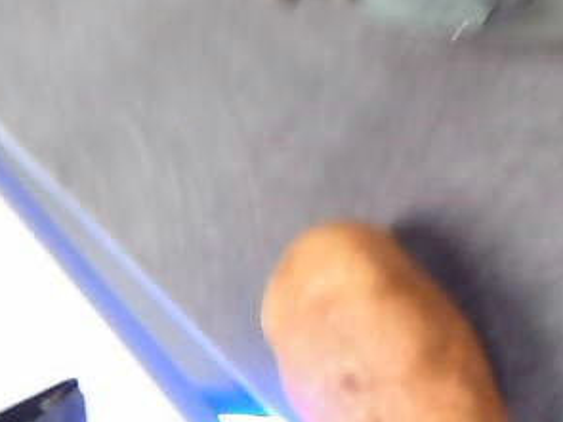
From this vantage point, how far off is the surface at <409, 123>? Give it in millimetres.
318
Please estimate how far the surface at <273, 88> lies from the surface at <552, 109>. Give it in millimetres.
114
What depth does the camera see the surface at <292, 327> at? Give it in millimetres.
276
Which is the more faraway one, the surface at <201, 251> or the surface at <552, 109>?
surface at <201, 251>
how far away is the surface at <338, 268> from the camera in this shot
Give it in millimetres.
266
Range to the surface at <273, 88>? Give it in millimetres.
350
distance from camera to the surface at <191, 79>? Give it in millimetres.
371
